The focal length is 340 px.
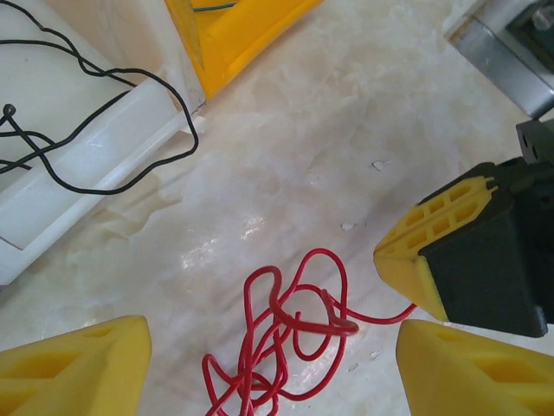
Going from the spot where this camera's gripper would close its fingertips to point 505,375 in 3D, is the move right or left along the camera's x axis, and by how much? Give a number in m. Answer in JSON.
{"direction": "right", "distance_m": 0.050}

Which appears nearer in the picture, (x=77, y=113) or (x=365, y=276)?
(x=77, y=113)

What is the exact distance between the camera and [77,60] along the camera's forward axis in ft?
0.595

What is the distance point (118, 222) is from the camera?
0.177 m

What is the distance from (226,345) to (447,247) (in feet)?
0.399

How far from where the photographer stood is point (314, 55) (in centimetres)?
23.5

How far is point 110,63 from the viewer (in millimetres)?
186

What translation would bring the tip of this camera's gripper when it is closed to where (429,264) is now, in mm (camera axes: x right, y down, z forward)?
(63, -13, 43)

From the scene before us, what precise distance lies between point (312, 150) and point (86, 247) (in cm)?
14.2

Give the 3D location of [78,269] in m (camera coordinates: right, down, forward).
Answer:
(-0.096, 0.029, 0.168)

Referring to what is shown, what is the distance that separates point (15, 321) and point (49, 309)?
0.047 feet

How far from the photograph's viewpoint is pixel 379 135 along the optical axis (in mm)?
241

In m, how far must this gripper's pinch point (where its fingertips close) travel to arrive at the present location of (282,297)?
0.102

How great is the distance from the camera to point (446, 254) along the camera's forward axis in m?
0.132

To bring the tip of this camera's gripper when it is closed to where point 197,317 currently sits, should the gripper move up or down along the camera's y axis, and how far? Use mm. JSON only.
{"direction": "down", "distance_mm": 23}

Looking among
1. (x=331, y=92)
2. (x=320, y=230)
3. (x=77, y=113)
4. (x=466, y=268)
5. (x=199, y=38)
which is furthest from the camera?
(x=331, y=92)

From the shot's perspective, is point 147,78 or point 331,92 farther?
point 331,92

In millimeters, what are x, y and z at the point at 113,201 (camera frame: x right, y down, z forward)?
(-83, -5, 178)

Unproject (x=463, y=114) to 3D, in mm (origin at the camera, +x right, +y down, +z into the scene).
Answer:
(155, -77, 271)

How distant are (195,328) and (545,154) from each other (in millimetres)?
176

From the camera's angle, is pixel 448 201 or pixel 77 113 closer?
pixel 448 201

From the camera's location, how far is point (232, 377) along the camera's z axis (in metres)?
0.182

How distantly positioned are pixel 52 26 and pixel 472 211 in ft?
0.742

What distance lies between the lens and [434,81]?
0.267m

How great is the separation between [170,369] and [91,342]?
0.112 meters

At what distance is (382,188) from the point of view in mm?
234

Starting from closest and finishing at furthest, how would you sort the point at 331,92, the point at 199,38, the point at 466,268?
the point at 466,268 → the point at 199,38 → the point at 331,92
